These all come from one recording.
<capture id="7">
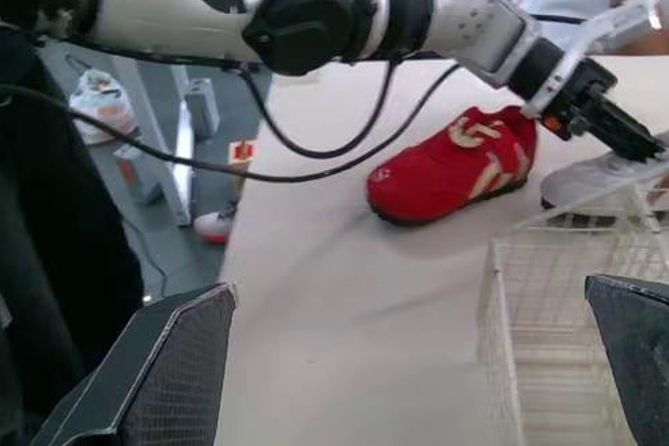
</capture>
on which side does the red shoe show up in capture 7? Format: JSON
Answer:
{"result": "right"}
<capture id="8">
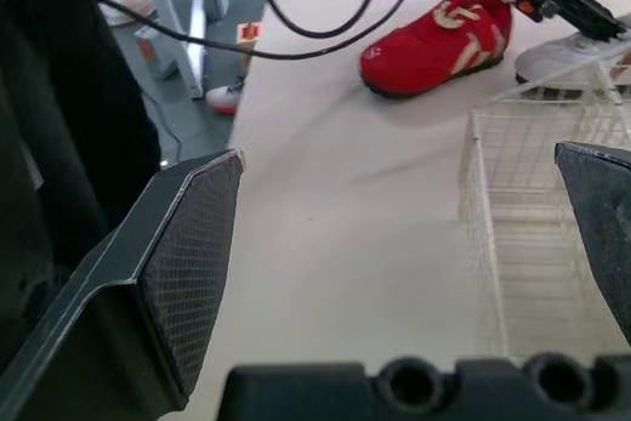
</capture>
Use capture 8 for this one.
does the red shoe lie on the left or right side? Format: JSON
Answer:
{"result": "right"}
